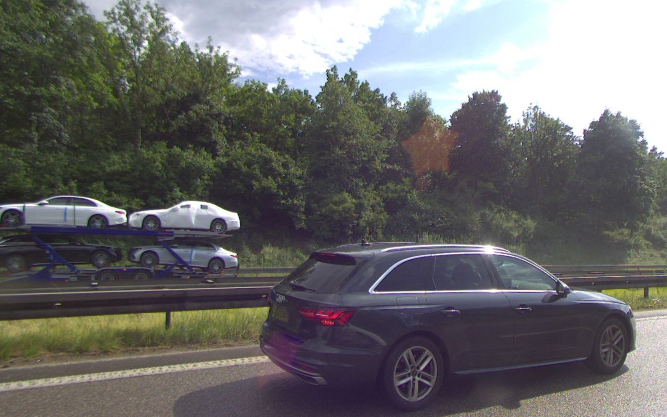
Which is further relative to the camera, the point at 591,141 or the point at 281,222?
the point at 591,141

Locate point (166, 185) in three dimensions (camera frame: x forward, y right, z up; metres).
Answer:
(32.98, -10.90, 1.42)

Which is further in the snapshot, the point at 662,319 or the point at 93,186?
the point at 93,186

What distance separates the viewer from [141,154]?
107 ft

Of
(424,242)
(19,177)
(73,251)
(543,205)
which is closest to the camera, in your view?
(73,251)

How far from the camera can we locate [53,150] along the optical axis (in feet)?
107

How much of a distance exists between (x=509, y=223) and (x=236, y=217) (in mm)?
29525

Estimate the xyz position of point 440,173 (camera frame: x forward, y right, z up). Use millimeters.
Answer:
(58981, 13180, 4086)

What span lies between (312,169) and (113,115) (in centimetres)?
1591

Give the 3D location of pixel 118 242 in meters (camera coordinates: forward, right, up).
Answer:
(21.81, -9.27, -1.46)

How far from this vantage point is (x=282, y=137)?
42.2m

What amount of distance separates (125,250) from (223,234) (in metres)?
5.12

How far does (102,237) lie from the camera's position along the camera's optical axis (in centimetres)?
2163

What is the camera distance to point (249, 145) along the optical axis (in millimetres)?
36274

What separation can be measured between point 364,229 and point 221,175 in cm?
1137

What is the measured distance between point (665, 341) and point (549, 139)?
53792 millimetres

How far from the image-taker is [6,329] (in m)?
6.53

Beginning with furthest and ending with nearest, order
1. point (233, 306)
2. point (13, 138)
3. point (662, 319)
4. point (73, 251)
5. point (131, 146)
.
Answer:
point (131, 146), point (13, 138), point (73, 251), point (662, 319), point (233, 306)

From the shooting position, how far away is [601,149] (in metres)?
48.2

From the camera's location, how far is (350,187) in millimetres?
41570

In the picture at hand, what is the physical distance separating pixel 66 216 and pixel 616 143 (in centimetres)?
4828

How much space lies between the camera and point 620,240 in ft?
171

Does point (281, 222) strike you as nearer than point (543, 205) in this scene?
Yes
